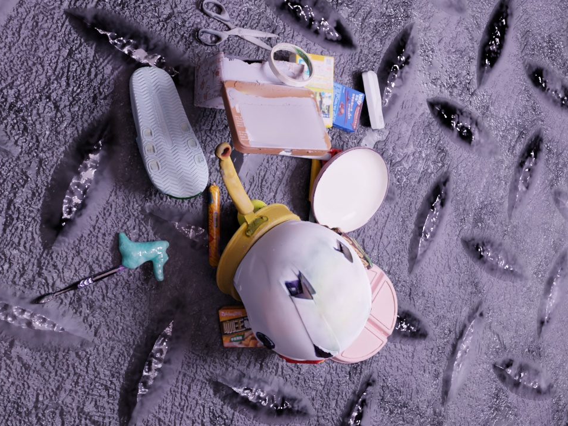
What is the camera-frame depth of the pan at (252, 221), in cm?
94.6
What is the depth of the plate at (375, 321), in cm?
118.3
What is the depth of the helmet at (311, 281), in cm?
91.5
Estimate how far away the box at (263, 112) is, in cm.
94.7
